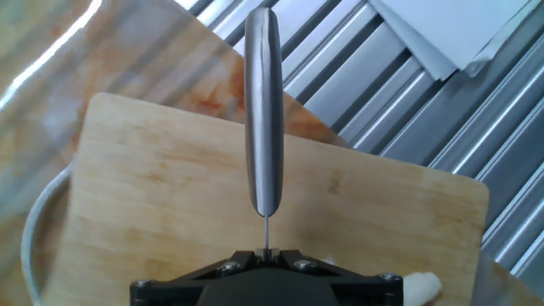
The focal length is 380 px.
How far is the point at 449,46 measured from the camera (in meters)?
0.337

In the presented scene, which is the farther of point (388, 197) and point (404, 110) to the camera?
point (404, 110)

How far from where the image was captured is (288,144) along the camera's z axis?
0.315 metres

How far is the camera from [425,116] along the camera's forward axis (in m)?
0.347

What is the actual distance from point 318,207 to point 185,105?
141 millimetres

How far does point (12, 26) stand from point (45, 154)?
0.364ft

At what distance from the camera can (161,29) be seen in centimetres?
33.2

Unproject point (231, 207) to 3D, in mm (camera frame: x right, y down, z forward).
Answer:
(-34, 47, 307)

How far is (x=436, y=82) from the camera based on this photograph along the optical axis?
0.350m

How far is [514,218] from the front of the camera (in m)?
0.345

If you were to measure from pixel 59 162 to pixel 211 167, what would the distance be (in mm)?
126

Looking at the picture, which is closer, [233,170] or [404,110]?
[233,170]

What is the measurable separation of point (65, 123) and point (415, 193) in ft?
0.967

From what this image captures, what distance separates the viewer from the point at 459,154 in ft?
1.136

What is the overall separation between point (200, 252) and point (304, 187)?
9.8cm

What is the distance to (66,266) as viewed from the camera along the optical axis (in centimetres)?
29.6

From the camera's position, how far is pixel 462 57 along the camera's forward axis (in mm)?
335

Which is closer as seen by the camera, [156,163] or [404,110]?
[156,163]

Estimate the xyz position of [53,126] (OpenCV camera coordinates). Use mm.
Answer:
(-182, -19, 318)

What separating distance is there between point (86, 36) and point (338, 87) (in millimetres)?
220

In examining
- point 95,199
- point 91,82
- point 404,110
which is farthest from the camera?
point 404,110

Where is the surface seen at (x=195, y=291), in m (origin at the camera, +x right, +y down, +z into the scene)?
(-0.023, 0.041, 0.110)

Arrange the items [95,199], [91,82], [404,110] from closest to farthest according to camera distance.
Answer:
1. [95,199]
2. [91,82]
3. [404,110]
